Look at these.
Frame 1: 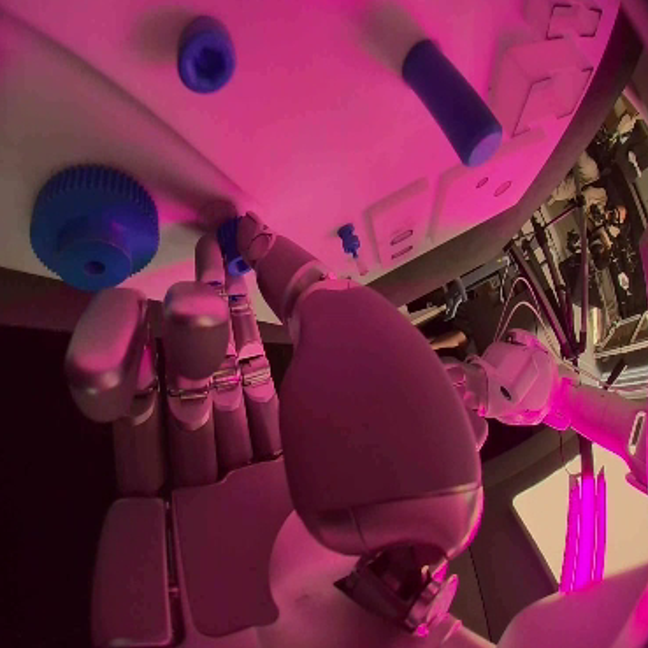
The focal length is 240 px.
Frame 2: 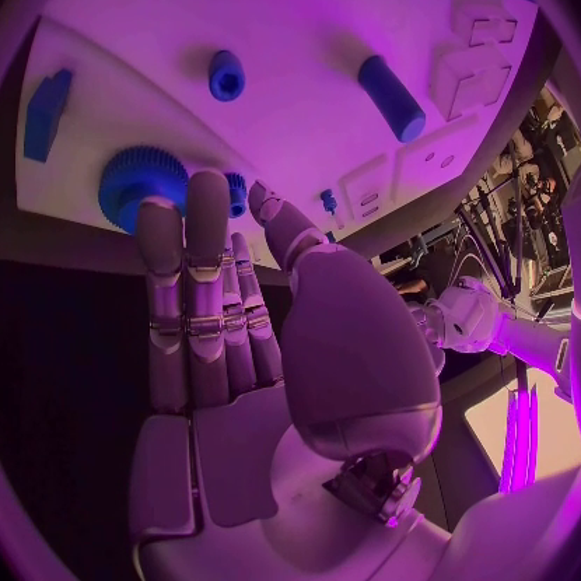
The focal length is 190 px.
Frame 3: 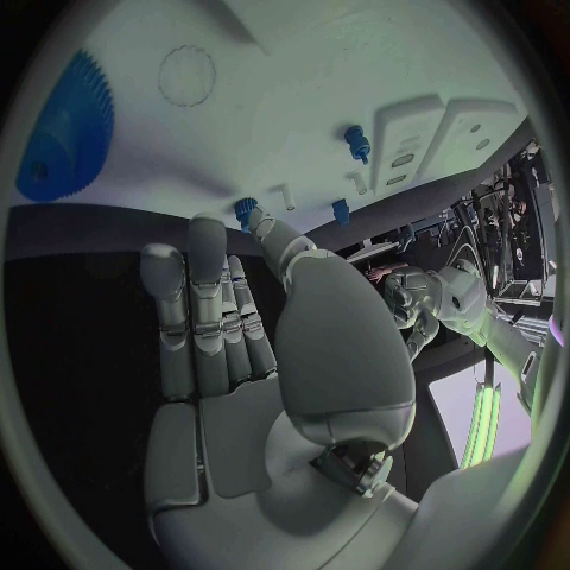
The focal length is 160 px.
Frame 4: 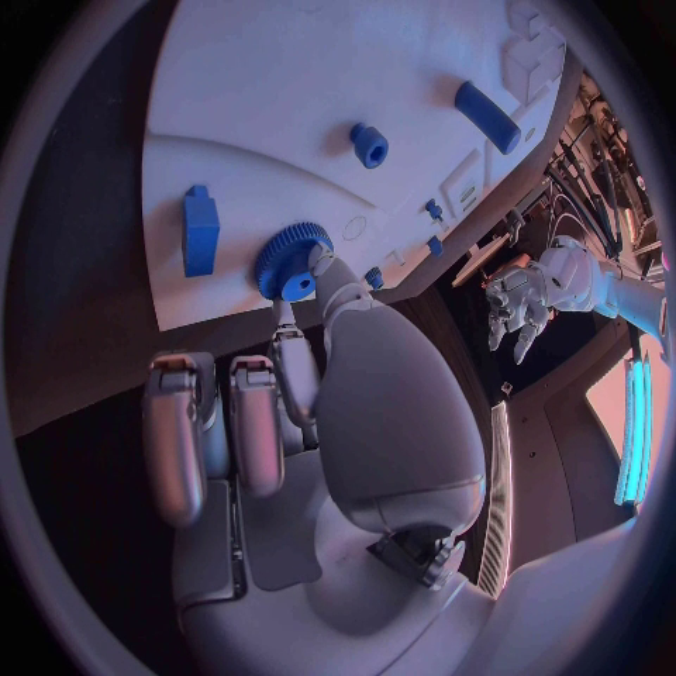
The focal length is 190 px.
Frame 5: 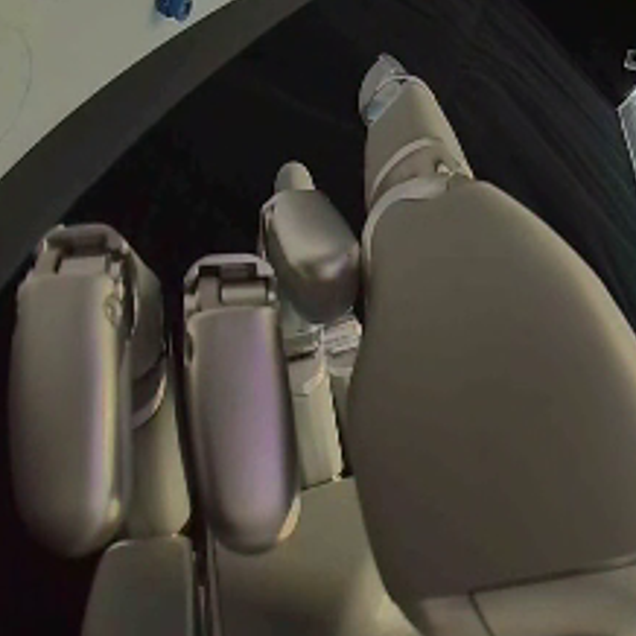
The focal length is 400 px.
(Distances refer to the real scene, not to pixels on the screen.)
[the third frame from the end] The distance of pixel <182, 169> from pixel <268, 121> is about 0.06 metres.
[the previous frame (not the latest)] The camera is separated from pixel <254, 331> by 0.21 metres.
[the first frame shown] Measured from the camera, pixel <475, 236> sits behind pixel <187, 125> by 0.28 metres.
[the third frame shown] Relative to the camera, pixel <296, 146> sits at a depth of 0.09 metres.
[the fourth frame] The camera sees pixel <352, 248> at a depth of 0.17 metres.
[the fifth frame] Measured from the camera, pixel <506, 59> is 1.55 metres away.
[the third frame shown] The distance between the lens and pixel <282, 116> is 0.07 metres.
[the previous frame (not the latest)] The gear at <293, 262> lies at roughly 0.12 metres from the camera.
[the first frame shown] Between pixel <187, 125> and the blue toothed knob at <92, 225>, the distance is 0.05 metres.
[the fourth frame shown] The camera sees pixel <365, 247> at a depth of 0.19 metres.
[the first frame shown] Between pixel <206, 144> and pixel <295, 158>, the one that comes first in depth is pixel <206, 144>.
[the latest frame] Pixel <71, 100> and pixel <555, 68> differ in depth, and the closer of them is pixel <71, 100>.
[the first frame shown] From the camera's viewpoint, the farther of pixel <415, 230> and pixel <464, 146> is pixel <415, 230>.
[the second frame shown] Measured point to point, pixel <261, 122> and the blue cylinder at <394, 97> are 0.07 metres apart.
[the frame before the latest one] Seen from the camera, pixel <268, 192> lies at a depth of 0.08 metres.
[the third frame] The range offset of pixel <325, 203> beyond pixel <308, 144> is 0.10 metres.
